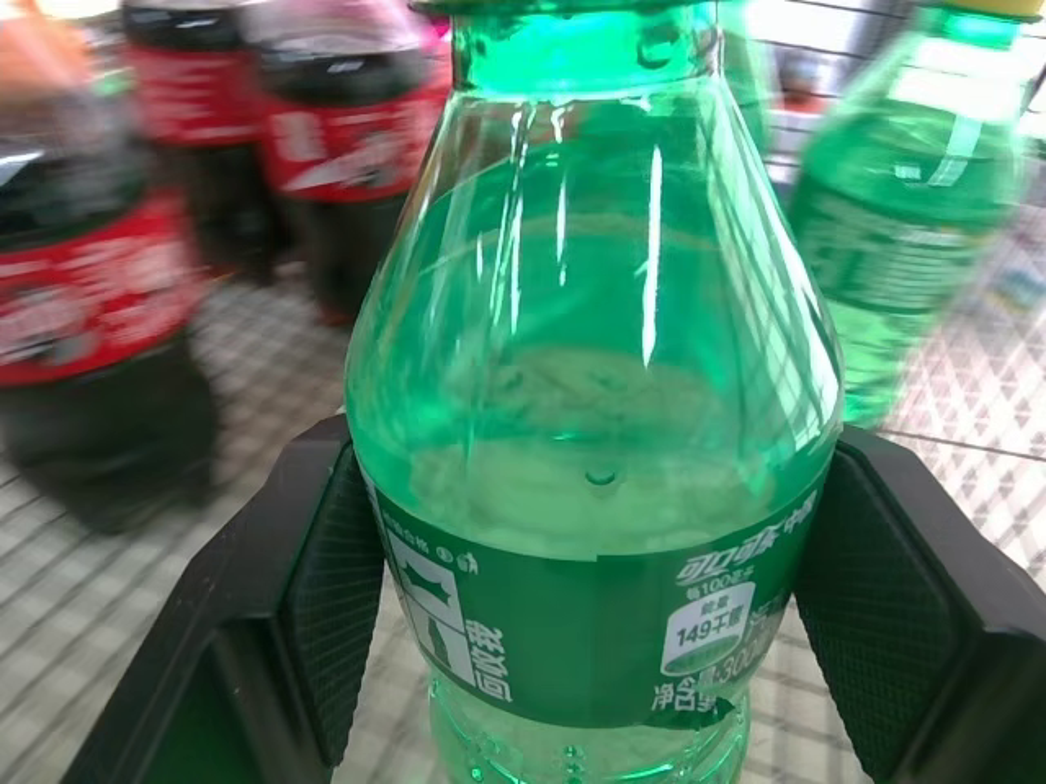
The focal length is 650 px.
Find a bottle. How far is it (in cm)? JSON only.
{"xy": [618, 562], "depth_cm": 6.1}
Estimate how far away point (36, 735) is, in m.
0.16
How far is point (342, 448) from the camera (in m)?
0.08
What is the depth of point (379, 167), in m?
0.23
